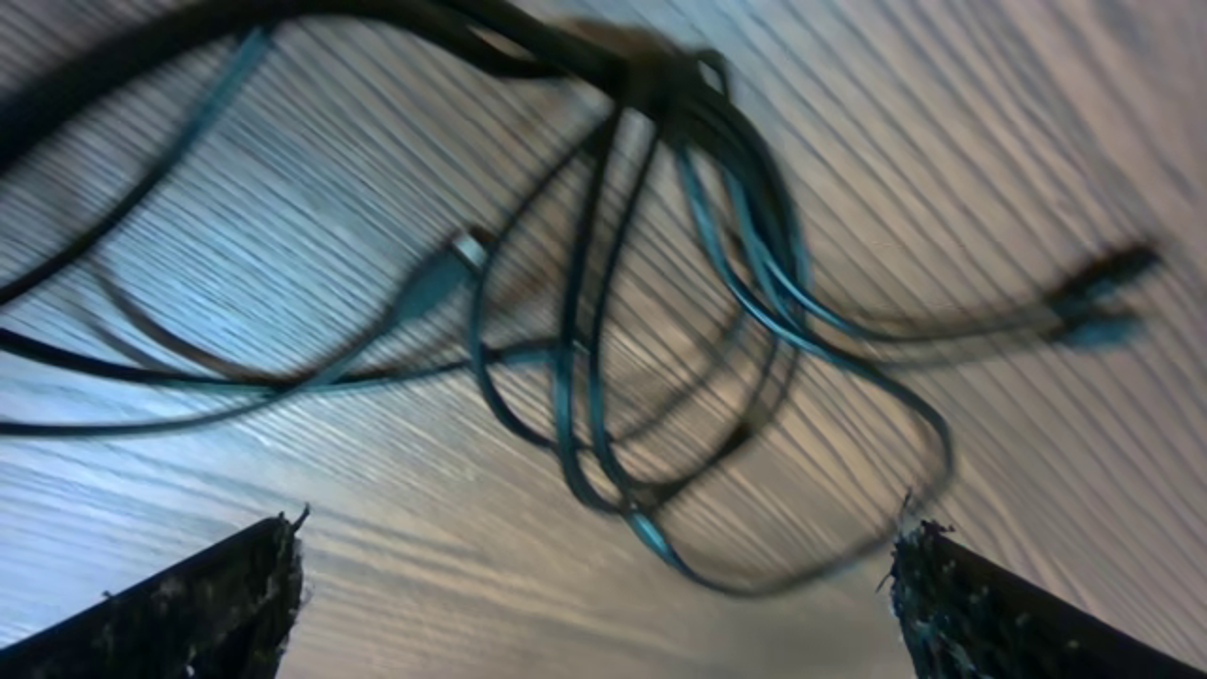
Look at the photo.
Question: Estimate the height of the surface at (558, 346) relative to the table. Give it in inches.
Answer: Its height is 0.0 in.

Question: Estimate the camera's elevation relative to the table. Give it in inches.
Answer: It's 6.8 in up.

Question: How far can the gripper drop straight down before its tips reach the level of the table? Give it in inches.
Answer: I'd estimate 4.3 in.

